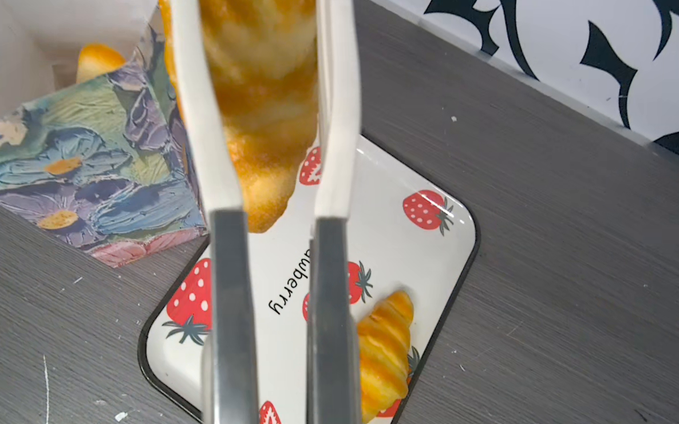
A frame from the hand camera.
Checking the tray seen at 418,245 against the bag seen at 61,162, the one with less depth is the bag.
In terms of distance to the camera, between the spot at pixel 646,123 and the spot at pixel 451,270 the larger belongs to the spot at pixel 646,123.
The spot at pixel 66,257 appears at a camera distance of 38.2 cm.
